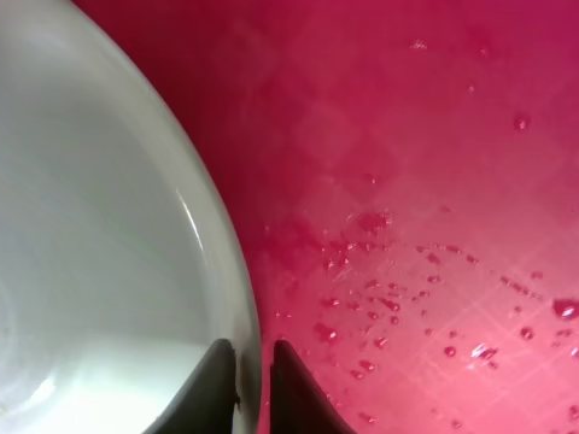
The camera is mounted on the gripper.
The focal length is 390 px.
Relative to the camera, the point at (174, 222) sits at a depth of 3.8 inches.
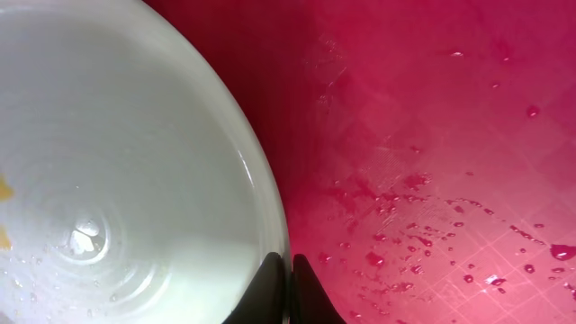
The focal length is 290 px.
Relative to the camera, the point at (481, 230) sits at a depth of 3.8 inches.
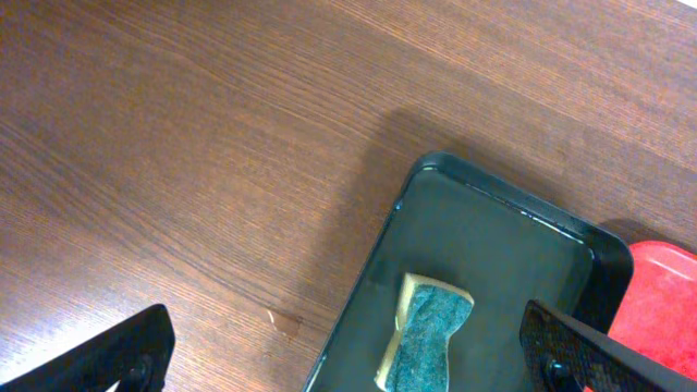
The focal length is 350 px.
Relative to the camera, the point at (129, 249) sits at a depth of 12.0 inches.
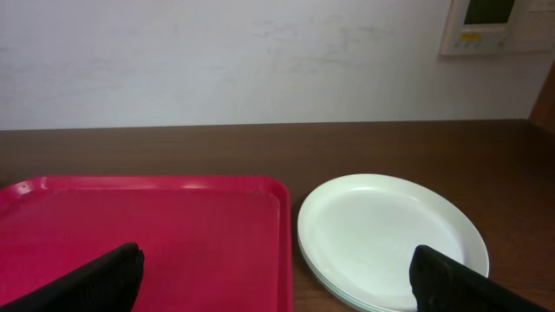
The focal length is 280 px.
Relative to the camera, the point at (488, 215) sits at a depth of 14.1 inches.
